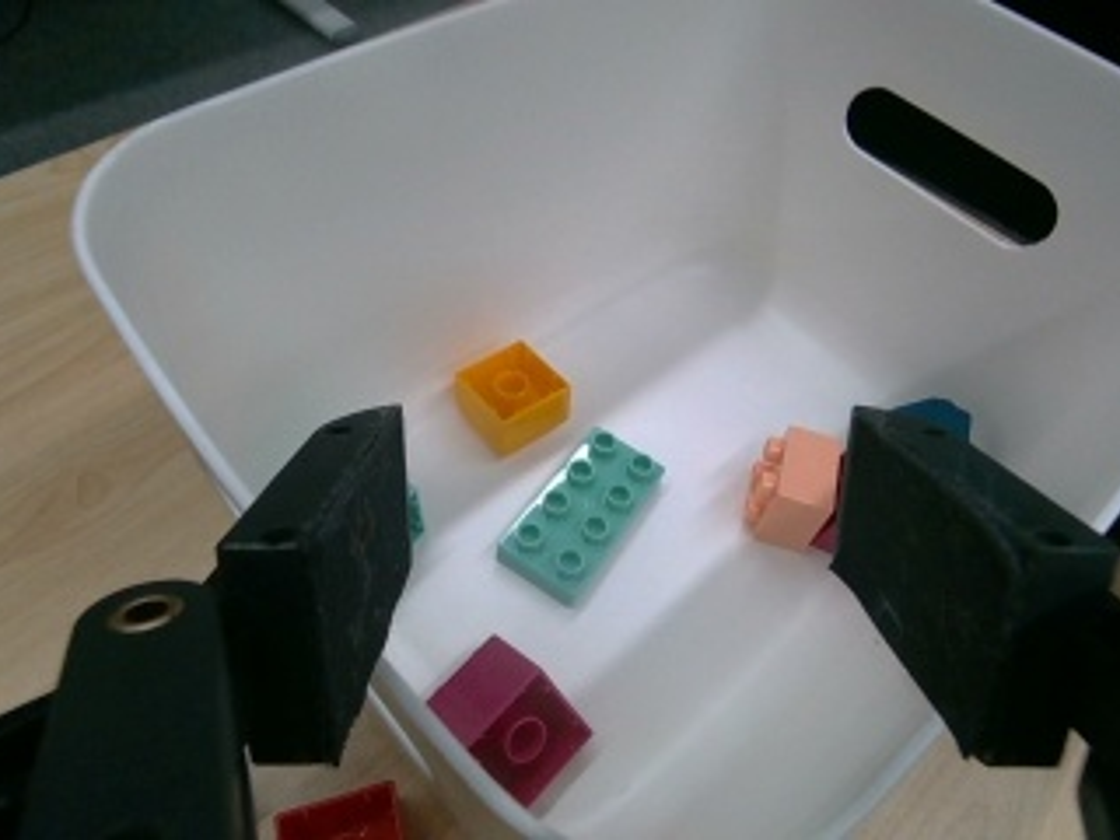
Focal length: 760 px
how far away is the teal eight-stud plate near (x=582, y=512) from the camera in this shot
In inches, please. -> about 10.4 in
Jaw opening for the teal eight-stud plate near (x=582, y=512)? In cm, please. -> about 3.2 cm
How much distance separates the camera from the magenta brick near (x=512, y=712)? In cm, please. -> about 20.8 cm
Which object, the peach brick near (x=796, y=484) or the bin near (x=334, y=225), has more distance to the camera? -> the peach brick
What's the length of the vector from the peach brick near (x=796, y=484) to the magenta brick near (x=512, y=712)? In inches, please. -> about 4.8 in
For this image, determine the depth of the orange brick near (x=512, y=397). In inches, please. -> about 10.9 in
